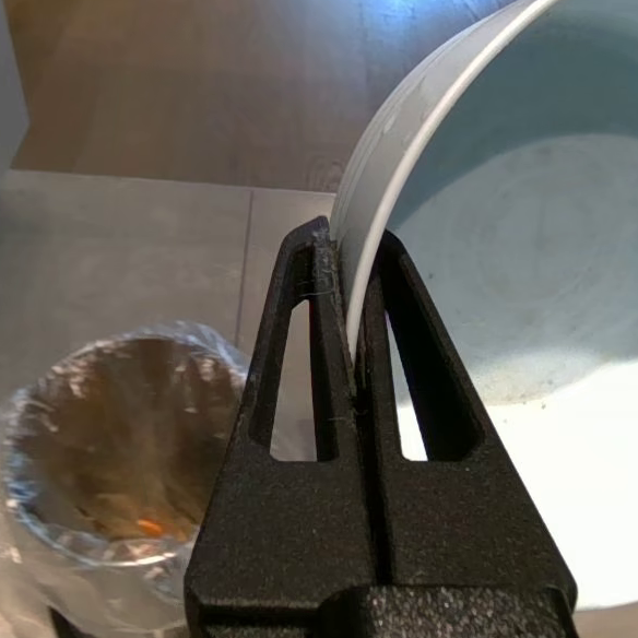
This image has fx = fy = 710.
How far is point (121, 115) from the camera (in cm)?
129.6
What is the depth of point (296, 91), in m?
1.39
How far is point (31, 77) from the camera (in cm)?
136.5
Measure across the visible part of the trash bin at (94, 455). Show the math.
True size ≈ 21.6 cm
Endpoints: (59, 613), (121, 336)
Size in the image = √((121 - 59)² + (613 - 336)²) = 284 px
